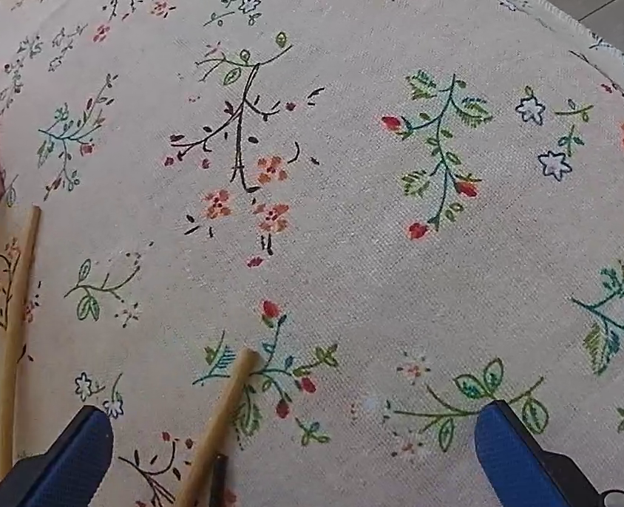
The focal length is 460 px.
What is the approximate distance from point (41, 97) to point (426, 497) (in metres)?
0.228

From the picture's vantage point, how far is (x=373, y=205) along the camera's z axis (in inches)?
5.08

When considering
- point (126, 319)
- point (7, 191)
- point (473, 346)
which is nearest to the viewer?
point (473, 346)

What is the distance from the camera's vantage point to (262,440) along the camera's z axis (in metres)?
0.122

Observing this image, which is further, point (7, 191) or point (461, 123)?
point (7, 191)

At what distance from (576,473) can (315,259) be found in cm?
8.8

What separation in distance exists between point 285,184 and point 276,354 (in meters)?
0.051

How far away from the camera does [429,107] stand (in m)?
0.131

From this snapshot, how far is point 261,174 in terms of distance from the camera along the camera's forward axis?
5.54 inches

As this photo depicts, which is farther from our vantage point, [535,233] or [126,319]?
[126,319]

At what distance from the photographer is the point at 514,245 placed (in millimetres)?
116

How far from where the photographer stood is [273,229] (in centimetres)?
13.6

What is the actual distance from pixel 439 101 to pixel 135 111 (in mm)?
111

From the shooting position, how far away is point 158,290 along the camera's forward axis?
0.141m

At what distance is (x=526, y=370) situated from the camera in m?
0.108

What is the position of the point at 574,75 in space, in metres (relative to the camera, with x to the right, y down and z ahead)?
(0.084, -0.058, 0.121)

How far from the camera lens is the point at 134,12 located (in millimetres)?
178

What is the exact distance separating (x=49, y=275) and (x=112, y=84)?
8.3 centimetres

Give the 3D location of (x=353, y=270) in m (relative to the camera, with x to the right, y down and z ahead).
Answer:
(0.011, 0.005, 0.126)

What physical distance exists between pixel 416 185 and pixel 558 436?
3.16 inches

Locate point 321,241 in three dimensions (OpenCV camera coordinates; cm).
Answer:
(0.3, -0.4, 13.1)

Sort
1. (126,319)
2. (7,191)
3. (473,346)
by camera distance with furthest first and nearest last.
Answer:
(7,191)
(126,319)
(473,346)

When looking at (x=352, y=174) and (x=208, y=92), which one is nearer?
(x=352, y=174)
